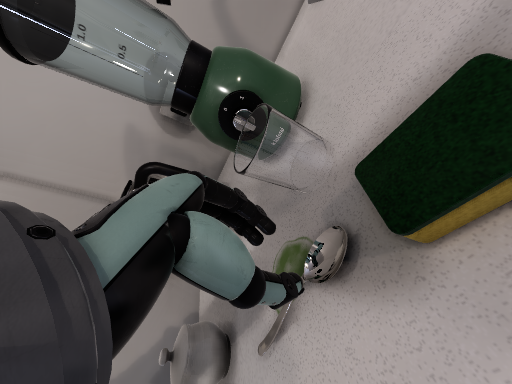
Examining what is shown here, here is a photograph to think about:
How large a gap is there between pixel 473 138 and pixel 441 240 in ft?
0.208

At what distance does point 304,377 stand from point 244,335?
12.5 centimetres

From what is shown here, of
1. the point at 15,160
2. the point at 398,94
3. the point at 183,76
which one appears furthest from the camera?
the point at 15,160

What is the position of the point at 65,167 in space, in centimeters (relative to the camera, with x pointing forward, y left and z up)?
(58.7, 52.1, 6.7)

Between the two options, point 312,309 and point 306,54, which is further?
point 306,54

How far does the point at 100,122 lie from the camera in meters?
0.537

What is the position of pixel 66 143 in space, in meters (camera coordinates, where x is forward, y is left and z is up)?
(0.551, 0.487, 0.125)

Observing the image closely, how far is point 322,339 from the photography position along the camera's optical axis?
0.619ft

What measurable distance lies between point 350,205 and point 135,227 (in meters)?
0.188

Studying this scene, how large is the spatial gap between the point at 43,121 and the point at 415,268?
0.751m

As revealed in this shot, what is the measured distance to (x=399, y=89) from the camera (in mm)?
193

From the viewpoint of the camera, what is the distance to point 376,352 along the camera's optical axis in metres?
0.148

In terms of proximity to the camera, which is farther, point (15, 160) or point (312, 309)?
point (15, 160)

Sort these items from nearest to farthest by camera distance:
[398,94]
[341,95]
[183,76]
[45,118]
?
1. [398,94]
2. [341,95]
3. [183,76]
4. [45,118]

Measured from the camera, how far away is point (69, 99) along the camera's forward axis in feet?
1.631

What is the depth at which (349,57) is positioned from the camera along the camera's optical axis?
27.0 cm

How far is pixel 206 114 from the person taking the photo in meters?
0.316

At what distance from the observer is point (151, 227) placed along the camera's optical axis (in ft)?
0.216

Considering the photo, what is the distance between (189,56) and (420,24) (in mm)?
260

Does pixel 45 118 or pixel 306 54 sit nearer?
pixel 306 54

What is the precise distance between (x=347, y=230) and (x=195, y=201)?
0.508 feet

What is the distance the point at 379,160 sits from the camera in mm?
153

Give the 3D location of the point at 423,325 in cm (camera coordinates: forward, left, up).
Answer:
(13.0, -10.2, -8.1)
